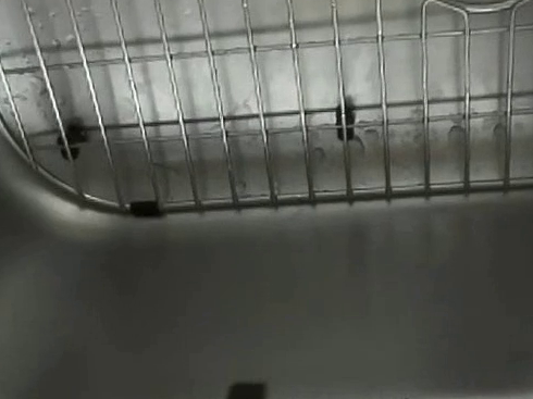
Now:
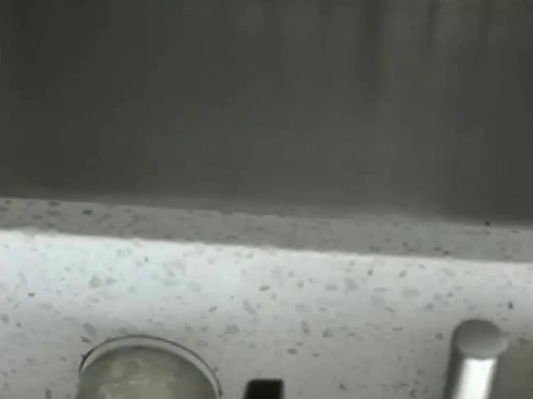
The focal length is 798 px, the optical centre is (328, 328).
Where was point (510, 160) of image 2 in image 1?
[425, 351]
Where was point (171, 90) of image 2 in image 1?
[217, 326]
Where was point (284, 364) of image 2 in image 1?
out of view
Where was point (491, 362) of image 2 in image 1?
out of view
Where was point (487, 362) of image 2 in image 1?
out of view
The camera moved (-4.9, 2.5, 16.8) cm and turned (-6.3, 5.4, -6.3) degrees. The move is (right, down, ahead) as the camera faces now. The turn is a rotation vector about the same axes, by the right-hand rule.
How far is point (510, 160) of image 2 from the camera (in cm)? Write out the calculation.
Match in image 1: (425, 351)
Lens distortion: small
Without the rotation = (425, 351) rotated by (6.3, -5.4, 6.3) degrees = (351, 270)
Disparity in x = 351 - 510 = -159 px
Pixels from centre = 351 - 328 = 23 px
Depth = (focal length * move right - pixels from centre * move ahead) / disparity = (798 * (-4.9) - 23 * 16.8) / (-159) = (-3910.2 - 386.4) / (-159) = -4296.6 / (-159) = 27.0 cm
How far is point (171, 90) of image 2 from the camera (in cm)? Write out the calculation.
Match in image 1: (217, 326)
Lens distortion: small
Without the rotation = (217, 326) rotated by (6.3, -5.4, 6.3) degrees = (144, 220)
Disparity in y = 220 - 90 = 130 px
Pixels from centre = 220 - 328 = -108 px
Depth = (focal length * move down - pixels from centre * move ahead) / disparity = (798 * 2.5 - (-108) * 16.8) / 130 = (1995 - (-1814.4)) / 130 = 3809.4 / 130 = 29.3 cm
